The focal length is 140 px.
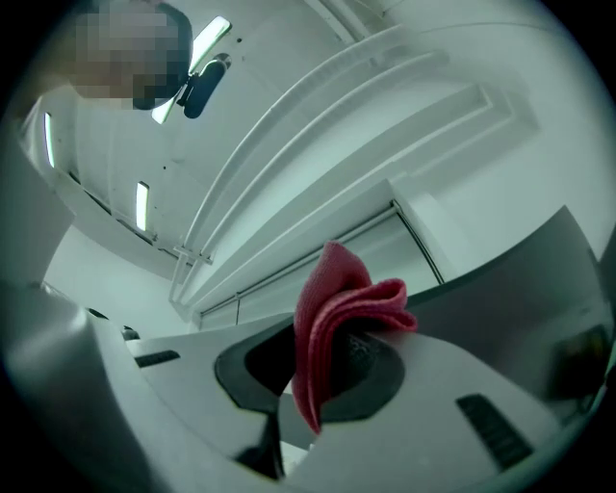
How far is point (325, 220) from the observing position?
80.0 centimetres

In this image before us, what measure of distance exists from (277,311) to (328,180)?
988 mm

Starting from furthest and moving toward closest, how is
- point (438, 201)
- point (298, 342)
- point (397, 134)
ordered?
point (397, 134), point (438, 201), point (298, 342)

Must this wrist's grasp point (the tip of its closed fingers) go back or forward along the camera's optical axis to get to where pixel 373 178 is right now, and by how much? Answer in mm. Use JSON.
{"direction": "forward", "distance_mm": 557}

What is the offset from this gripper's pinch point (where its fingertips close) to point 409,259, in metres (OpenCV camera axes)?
(0.460, 0.019, 0.491)

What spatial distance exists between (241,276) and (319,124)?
1339 mm

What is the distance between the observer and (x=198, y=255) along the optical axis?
4.188ft

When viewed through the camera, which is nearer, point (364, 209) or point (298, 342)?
point (298, 342)

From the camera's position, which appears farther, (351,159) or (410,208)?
(351,159)

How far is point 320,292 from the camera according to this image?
0.088m

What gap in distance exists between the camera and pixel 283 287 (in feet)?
3.637

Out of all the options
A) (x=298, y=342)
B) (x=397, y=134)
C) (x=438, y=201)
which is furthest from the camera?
(x=397, y=134)

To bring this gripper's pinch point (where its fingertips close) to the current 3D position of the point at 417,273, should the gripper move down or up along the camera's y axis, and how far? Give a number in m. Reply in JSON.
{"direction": "down", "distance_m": 0.080}

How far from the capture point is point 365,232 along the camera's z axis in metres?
0.816

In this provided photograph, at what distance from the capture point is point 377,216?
76.4 centimetres

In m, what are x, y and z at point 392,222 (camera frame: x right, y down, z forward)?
(0.434, -0.113, 0.722)

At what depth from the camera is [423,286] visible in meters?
0.514

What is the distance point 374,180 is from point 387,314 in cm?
72.5

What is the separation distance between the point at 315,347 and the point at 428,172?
753mm

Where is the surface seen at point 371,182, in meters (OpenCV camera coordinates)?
(0.297, -0.306, 0.666)

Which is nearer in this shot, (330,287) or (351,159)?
(330,287)

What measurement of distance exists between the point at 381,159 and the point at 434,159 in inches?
10.97

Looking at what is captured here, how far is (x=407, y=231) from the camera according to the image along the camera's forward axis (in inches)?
25.54

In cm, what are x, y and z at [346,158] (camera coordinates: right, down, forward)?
(18.6, -46.0, 70.8)

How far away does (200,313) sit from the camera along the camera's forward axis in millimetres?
2325

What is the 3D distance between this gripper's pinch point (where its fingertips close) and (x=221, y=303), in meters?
2.281

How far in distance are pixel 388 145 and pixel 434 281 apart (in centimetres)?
70.3
